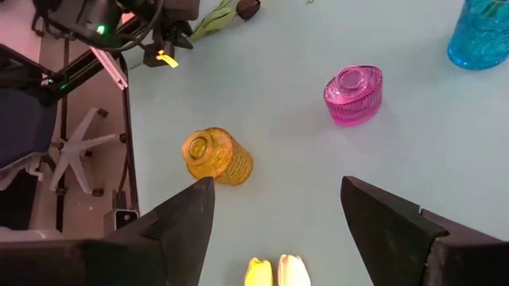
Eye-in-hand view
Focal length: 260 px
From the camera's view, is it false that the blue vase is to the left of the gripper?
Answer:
Yes
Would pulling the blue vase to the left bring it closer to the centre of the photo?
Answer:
Yes
